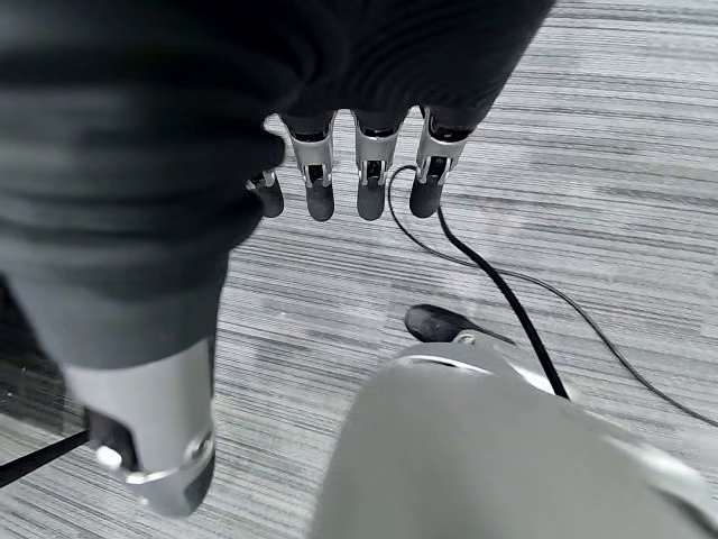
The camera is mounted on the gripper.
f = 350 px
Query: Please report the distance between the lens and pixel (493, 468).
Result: That's 14.2 centimetres.
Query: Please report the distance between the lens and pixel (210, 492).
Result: That's 74.5 centimetres.
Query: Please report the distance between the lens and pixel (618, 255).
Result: That's 53.2 centimetres.
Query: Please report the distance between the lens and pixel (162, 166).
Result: That's 5.2 centimetres.
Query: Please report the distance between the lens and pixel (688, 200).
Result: That's 50.6 centimetres.
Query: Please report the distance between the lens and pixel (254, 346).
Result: That's 70.0 centimetres.
